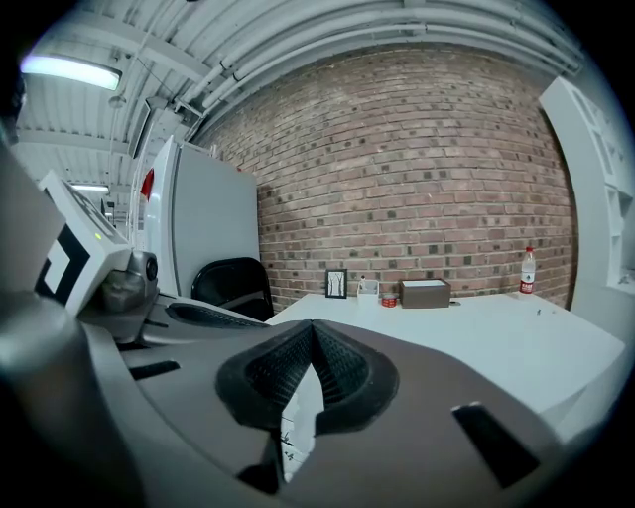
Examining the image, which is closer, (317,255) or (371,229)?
(371,229)

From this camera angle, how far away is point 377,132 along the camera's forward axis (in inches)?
24.94

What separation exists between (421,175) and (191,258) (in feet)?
3.484

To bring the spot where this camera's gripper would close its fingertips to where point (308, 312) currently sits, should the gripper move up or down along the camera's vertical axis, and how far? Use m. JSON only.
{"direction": "down", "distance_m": 0.213}

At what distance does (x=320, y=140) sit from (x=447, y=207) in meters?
0.753

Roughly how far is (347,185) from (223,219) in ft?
2.099

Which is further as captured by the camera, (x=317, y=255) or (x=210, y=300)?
(x=317, y=255)

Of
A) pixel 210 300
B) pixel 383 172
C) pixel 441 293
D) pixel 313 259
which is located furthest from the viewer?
pixel 313 259

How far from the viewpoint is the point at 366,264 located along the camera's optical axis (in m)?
0.704

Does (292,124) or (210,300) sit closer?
(210,300)

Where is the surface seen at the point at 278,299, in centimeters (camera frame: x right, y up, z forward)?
(-24.9, -32.7, 93.5)

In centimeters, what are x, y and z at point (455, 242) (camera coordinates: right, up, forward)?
(62.4, 2.9, 52.8)

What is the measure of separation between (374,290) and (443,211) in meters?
0.479

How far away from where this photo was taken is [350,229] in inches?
28.66

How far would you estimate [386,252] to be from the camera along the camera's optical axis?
26.16 inches

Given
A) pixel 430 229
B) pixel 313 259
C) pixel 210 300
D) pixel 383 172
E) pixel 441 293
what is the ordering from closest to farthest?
pixel 441 293 < pixel 210 300 < pixel 430 229 < pixel 383 172 < pixel 313 259

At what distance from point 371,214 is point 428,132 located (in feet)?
1.750

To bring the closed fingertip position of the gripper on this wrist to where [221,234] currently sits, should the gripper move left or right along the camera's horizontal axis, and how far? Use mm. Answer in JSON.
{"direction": "left", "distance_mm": 444}

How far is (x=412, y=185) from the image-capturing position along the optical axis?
59.5cm

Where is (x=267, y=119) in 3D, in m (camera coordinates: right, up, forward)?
(-0.378, 0.999, 0.911)

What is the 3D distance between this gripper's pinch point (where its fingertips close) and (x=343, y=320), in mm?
463

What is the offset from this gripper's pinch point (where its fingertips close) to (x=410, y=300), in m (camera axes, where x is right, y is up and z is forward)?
(0.376, -0.148, 0.412)

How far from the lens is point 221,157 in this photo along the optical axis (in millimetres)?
1148

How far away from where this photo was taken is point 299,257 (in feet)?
2.803

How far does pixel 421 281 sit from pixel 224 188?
3.382 ft

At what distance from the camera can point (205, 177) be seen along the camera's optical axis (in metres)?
0.554

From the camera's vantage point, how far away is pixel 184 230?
0.474m
